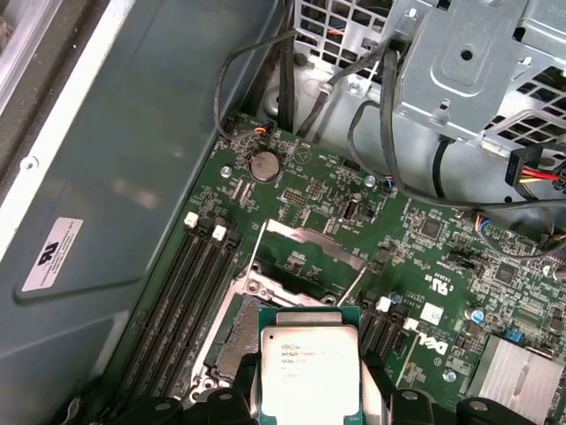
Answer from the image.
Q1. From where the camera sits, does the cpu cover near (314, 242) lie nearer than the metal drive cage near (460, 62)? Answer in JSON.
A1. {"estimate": false}

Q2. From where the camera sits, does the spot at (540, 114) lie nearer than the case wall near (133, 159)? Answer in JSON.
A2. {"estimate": false}

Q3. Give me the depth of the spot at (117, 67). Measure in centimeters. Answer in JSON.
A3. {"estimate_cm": 12.1}

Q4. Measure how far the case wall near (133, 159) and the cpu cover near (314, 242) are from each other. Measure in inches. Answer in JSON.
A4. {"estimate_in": 5.1}

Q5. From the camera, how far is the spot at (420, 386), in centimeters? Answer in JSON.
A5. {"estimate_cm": 23.1}

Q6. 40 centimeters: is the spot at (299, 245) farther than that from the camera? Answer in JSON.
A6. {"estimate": false}

